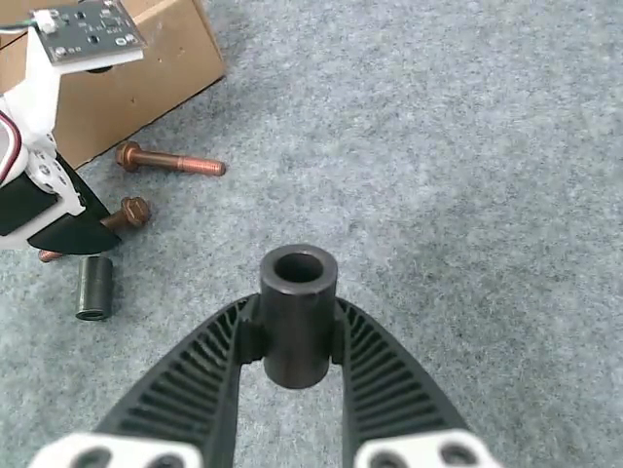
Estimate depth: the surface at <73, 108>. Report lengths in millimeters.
It's about 282 millimeters away.
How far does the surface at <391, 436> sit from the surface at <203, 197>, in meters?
They're about 0.23 meters apart.
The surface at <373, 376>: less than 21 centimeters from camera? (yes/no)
Yes
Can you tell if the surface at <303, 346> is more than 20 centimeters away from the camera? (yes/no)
No
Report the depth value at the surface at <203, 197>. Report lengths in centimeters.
That's 28 centimeters.
